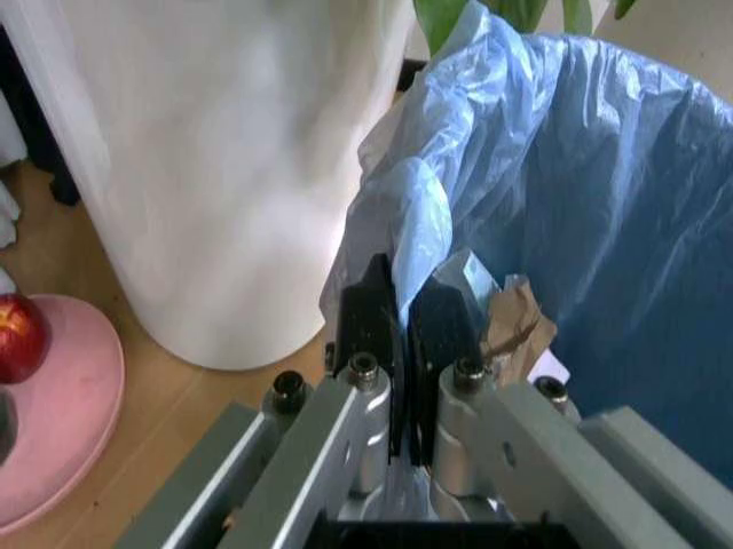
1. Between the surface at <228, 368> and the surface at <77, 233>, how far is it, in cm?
29.4 centimetres
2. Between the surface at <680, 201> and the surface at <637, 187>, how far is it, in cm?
2.0 centimetres
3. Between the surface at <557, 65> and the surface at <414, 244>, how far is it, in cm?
10.6 centimetres
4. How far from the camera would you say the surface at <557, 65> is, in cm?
16.6 centimetres
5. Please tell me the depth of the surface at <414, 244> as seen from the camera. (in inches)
4.7 inches
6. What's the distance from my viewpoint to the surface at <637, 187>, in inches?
7.6 inches
